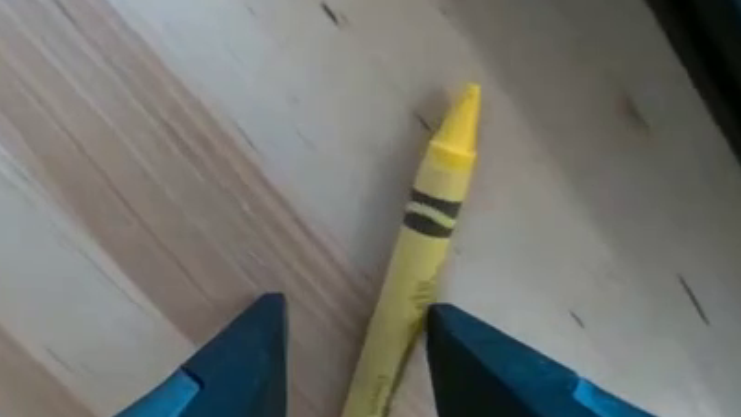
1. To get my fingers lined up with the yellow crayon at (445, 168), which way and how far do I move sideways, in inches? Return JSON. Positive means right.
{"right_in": 0.4}
